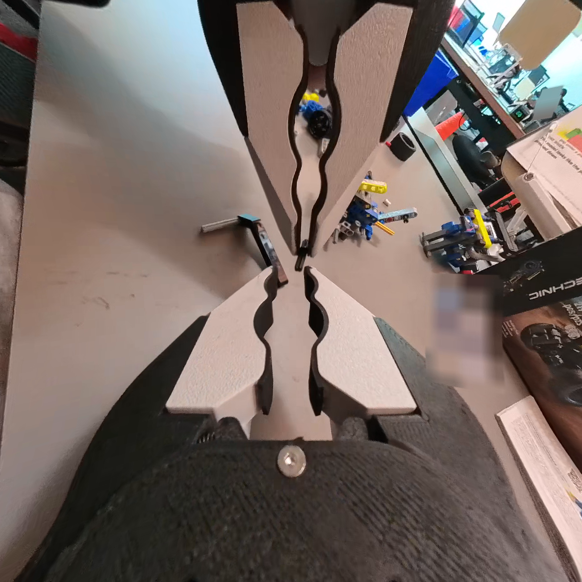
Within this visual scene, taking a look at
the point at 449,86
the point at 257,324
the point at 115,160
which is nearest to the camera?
the point at 257,324

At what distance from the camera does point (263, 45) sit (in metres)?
0.094

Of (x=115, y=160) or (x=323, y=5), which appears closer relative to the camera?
(x=323, y=5)

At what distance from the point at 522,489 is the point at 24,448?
14.57 inches

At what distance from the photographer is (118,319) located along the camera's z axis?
13.0cm

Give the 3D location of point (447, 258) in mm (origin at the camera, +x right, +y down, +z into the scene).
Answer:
(211, -43, 329)

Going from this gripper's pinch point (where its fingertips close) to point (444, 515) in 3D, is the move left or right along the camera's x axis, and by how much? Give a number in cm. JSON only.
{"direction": "right", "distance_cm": 2.7}

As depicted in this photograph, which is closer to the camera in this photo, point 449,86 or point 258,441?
point 258,441

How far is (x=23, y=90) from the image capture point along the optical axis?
0.190 m

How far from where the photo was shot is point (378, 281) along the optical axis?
0.837ft

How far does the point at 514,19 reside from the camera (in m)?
1.354

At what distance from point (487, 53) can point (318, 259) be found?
535.6 centimetres

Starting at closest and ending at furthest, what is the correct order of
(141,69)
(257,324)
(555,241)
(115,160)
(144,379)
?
(144,379) → (257,324) → (115,160) → (141,69) → (555,241)

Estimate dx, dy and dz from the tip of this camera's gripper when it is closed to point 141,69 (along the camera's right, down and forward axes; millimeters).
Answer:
(-132, -181, 63)

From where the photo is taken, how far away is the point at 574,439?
28.1 centimetres

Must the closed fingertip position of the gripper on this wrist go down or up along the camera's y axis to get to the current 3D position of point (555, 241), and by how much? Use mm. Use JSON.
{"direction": "up", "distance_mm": 43}

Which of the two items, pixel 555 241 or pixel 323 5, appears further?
pixel 555 241

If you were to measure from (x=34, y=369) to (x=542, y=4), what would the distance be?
7.733 feet

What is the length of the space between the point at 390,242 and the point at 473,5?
495.1 centimetres

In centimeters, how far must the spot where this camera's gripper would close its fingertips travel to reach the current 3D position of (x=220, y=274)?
5.3

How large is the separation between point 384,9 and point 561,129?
47.4 centimetres

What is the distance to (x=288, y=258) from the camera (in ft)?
0.684

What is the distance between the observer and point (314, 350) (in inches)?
3.14

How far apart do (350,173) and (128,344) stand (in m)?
0.141

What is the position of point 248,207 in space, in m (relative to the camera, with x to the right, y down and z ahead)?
(-0.037, -0.072, 0.210)

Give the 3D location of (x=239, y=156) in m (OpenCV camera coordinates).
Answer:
(-0.049, -0.127, 0.231)

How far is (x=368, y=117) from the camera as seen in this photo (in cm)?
10.3
